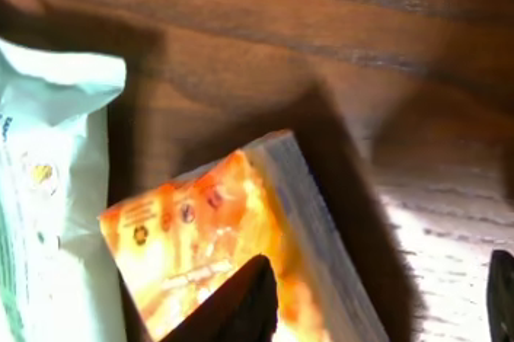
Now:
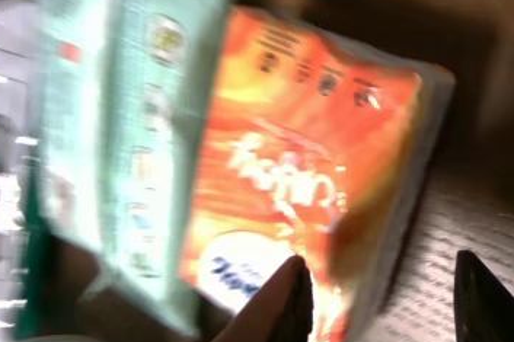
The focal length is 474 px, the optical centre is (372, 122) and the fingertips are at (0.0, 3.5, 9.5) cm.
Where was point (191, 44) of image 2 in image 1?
[64, 173]
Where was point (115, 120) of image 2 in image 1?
[8, 250]
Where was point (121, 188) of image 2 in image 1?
[30, 312]
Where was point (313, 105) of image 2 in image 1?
[188, 236]
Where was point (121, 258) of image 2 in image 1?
out of view
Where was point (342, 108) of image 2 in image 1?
[207, 219]
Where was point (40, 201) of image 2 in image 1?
out of view
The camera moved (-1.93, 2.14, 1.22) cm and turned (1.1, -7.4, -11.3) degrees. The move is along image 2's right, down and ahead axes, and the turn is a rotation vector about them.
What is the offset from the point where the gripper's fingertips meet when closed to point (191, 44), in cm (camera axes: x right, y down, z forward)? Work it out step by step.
Same point in image 1: (64, 173)
Lens distortion: small
With the camera's turn undone = (64, 173) rotated by (-1.1, 7.4, 11.3) degrees = (140, 127)
Disparity in y = 127 - 44 = 83 px
Pixels from centre = 127 - 122 = 5 px
Depth = (focal length * move down - pixels from centre * move ahead) / disparity = (474 * 2.14 - 5 * 1.22) / 83 = (1014.36 - 6.1) / 83 = 1008.26 / 83 = 12.1 cm
Right of the camera = (x - centre x) * depth / focal length = (191 - 372) * 12.1 / 474 = -4.6 cm
Down from the camera = (y - centre y) * depth / focal length = (44 - 122) * 12.1 / 474 = -2.0 cm
From the fingertips = (right, down, depth) - fingertips = (-4.6, -2.0, 12.1) - (0.0, 3.5, 9.5) = (-4.6, -5.5, 2.6) cm
Is that point where the fingertips would close? no
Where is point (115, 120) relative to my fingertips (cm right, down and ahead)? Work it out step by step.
Same point in image 1: (8, 250)
Lens distortion: small
With the camera's turn undone = (8, 250) rotated by (-1.1, 7.4, 11.3) degrees = (79, 186)
Disparity in y = 186 - 120 = 66 px
Pixels from centre = 186 - 122 = 64 px
Depth = (focal length * move down - pixels from centre * move ahead) / disparity = (474 * 2.14 - 64 * 1.22) / 66 = (1014.36 - 78.08) / 66 = 936.28 / 66 = 14.2 cm
Right of the camera = (x - centre x) * depth / focal length = (115 - 372) * 14.2 / 474 = -7.7 cm
Down from the camera = (y - centre y) * depth / focal length = (120 - 122) * 14.2 / 474 = -0.1 cm
From the fingertips = (right, down, depth) - fingertips = (-7.7, -0.1, 14.2) - (0.0, 3.5, 9.5) = (-7.7, -3.6, 4.7) cm
Is that point where the fingertips would close? no
